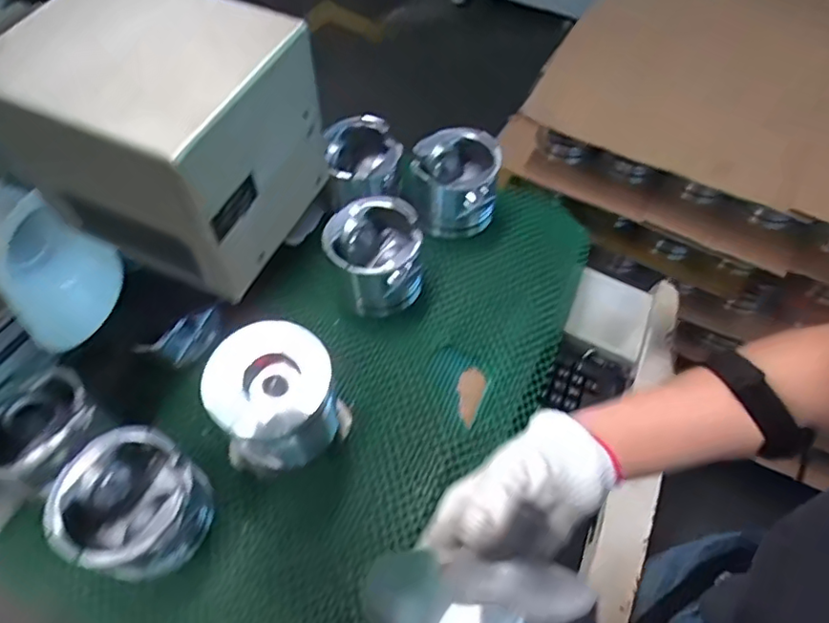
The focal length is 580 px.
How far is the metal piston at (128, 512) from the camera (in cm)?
53.1
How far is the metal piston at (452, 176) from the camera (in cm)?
76.9
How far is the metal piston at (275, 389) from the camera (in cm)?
56.4
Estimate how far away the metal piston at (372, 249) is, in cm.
69.8
